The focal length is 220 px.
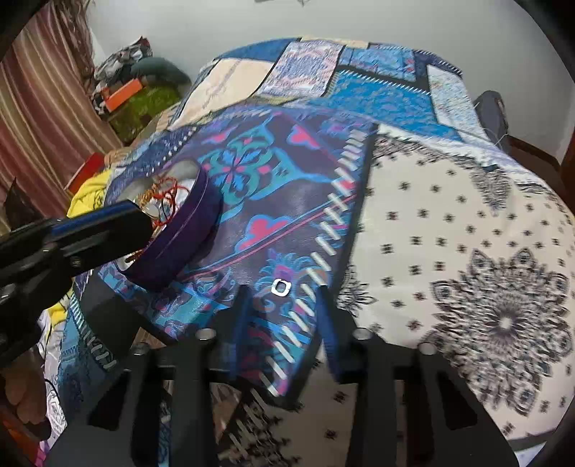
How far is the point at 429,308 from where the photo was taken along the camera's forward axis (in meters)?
0.099

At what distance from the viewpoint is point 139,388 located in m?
0.047

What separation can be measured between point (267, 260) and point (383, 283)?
0.075 metres

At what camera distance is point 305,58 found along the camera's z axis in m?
0.442

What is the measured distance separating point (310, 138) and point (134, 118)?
160.0 centimetres

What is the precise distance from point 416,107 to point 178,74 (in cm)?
161.5

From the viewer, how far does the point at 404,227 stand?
126 mm

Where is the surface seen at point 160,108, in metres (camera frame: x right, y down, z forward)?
(-0.878, -0.945, 1.244)

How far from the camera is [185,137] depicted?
9.49 inches

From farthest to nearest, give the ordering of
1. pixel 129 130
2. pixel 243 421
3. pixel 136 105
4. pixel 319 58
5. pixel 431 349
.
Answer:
pixel 129 130
pixel 136 105
pixel 319 58
pixel 243 421
pixel 431 349

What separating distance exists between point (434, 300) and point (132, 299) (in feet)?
0.676

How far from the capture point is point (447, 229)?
0.116m

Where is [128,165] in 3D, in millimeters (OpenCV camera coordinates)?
(-290, -138, 335)

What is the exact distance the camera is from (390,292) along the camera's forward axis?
0.116 m

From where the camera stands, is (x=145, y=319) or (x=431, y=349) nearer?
(x=431, y=349)

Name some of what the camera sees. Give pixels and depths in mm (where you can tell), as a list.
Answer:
- small silver ring (281, 287)
- tin (179, 233): 133 mm

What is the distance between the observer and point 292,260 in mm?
138

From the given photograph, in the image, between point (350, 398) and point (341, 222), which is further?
point (341, 222)
